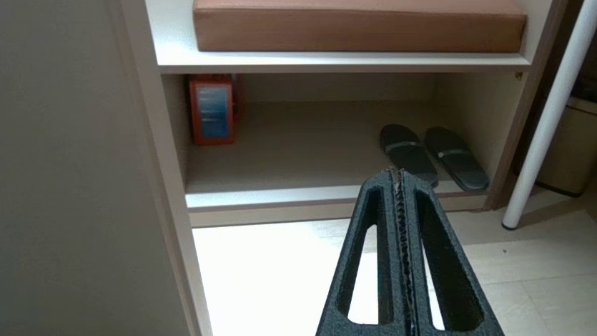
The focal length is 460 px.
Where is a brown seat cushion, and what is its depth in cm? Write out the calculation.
Position in the image: (282, 0)
Opposite edges: (195, 0), (514, 2)
Size in pixels = √((514 - 195)² + (2 - 0)²) = 319 px
True size ≈ 68.7 cm
Depth = focal length × true size / size in pixels = 460 × 68.7 / 319 = 99.1 cm
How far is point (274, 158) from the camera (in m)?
1.266
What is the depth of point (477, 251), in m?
1.139
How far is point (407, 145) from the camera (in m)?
1.292
